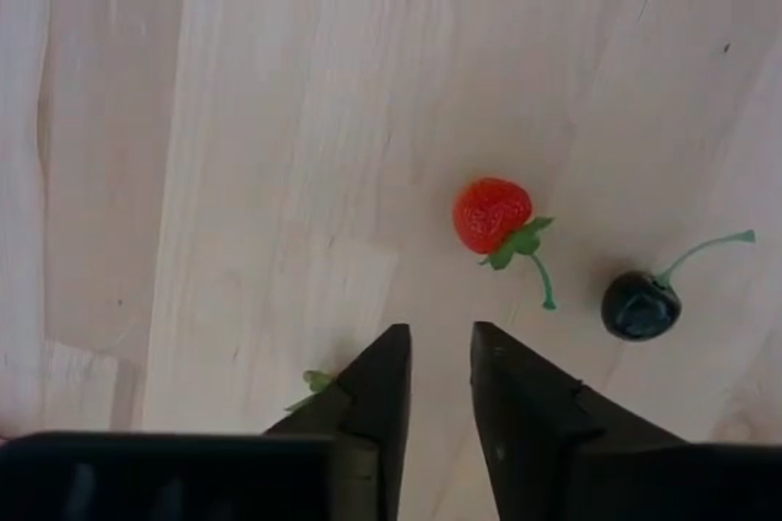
Is the red strawberry at x=497, y=233's center x pixel coordinate less than the glossy dark cherry at x=642, y=306's?
yes
Rotate this picture by 180°. Which side is the red strawberry at x=497, y=233 on relative to the glossy dark cherry at x=642, y=306, left or right?
right
